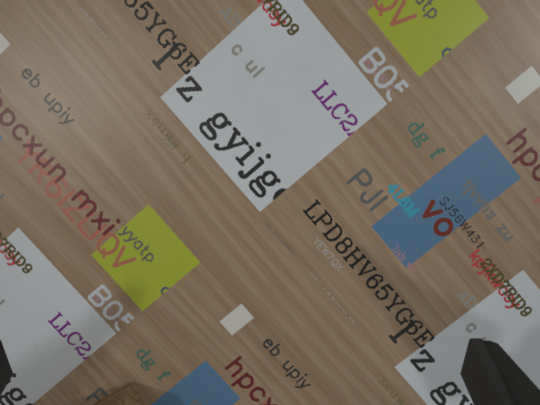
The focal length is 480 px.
The lateral shift required before the jaws line up with pixel [131, 94] is 6.0 cm left.
Taken left-right from the claw, pixel [66, 386] is located 10.1 cm left.
The forward offset of pixel [131, 94] from the gripper's fingertips along the approach axis is 16.1 cm.
For the fingertips to be even with pixel [66, 386], the arm must advance 11.1 cm.
Getting the fingertips onto pixel [60, 371] requires moving 10.4 cm left, 13.1 cm down and 11.4 cm forward.
Measured in the wrist cam image, pixel [66, 386]'s vertical distance from the end effector's aim line is 13.9 cm down.
